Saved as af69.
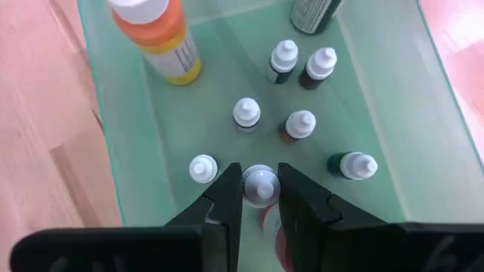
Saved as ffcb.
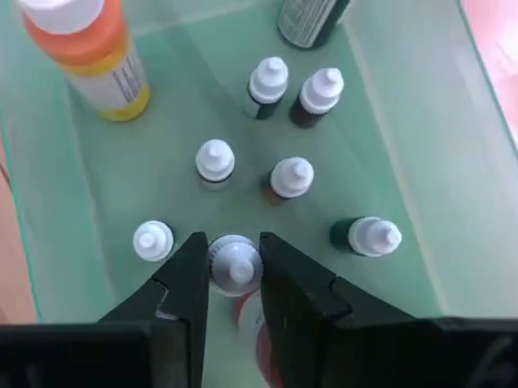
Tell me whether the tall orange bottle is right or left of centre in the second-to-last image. Left
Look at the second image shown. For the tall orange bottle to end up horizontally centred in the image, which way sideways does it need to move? Right
